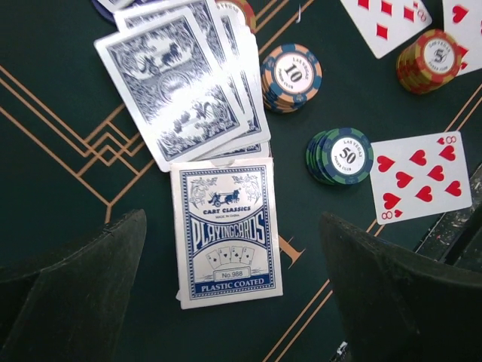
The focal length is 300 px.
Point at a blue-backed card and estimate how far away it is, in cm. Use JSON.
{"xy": [164, 71], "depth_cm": 18.2}
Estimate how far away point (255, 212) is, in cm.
19.0
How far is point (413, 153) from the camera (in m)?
0.23
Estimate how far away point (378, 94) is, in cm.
23.0
